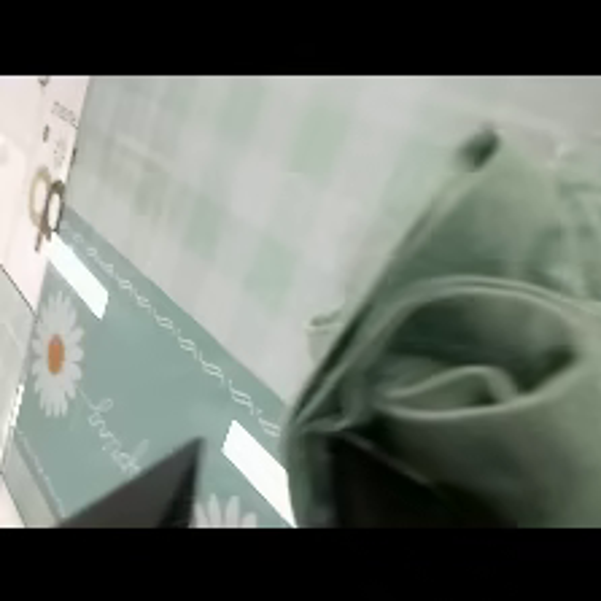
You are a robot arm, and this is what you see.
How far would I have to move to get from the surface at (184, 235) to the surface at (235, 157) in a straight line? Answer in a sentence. The segment joining the surface at (184, 235) and the surface at (235, 157) has a length of 7.4 centimetres.
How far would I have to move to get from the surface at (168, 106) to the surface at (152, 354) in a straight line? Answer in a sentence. The segment joining the surface at (168, 106) and the surface at (152, 354) has a length of 18.5 centimetres.
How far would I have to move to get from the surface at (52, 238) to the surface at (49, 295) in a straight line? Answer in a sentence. The segment joining the surface at (52, 238) and the surface at (49, 295) has a length of 5.9 centimetres.
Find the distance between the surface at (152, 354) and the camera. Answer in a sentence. Looking through the camera, the surface at (152, 354) is about 46.4 centimetres away.
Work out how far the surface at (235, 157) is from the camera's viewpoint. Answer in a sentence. The surface at (235, 157) has a depth from the camera of 40.0 centimetres.
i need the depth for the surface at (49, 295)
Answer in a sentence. The depth of the surface at (49, 295) is 62.9 centimetres.
